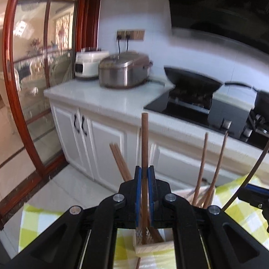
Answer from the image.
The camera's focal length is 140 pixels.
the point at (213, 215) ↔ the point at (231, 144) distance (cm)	45.2
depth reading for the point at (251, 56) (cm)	55.5
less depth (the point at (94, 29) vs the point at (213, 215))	point at (213, 215)
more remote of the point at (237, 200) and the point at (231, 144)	point at (231, 144)
